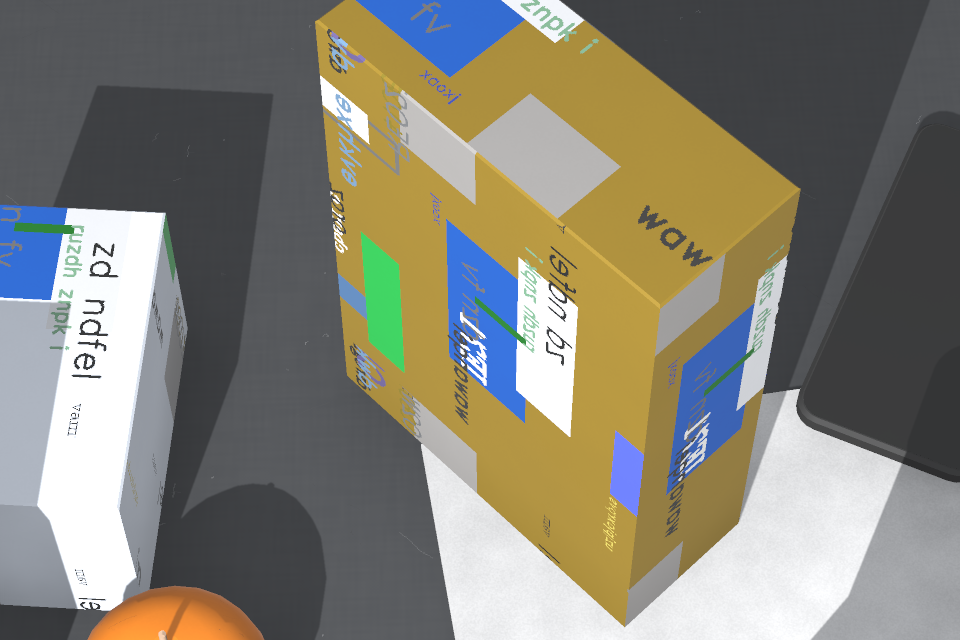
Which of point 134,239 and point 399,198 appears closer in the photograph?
point 399,198

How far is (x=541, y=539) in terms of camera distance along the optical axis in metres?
0.898

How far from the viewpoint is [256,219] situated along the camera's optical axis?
0.986 metres

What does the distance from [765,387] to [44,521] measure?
27.8 cm

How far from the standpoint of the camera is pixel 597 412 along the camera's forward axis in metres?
0.789

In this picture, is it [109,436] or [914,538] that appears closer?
[109,436]

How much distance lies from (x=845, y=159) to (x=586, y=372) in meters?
0.264

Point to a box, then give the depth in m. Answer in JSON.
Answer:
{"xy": [553, 276], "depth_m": 0.751}

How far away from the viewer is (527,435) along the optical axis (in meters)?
0.846

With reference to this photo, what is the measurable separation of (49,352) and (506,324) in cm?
16.8

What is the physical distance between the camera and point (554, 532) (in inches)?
34.78

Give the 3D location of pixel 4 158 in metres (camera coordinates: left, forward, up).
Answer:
(0.190, 1.002, 0.065)

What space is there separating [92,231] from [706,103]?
26.9 cm

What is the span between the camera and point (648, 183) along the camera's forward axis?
2.404 ft

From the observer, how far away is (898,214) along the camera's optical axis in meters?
0.975

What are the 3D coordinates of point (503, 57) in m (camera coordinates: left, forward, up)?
(-0.007, 0.758, 0.079)

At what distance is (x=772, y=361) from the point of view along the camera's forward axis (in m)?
0.951

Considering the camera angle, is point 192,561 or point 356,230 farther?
point 192,561
